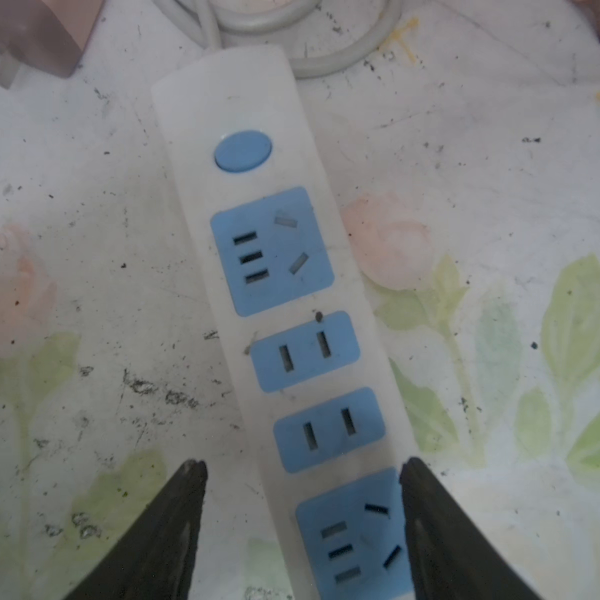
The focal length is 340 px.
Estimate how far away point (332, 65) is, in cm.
15.0
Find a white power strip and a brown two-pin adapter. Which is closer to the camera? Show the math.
White power strip: pixel (321, 405), depth: about 10.7 cm
Brown two-pin adapter: pixel (37, 32), depth: about 12.8 cm
Depths: 10.7 < 12.8
Closer to the camera: white power strip
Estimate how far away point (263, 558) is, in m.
0.128
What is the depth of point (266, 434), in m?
0.106
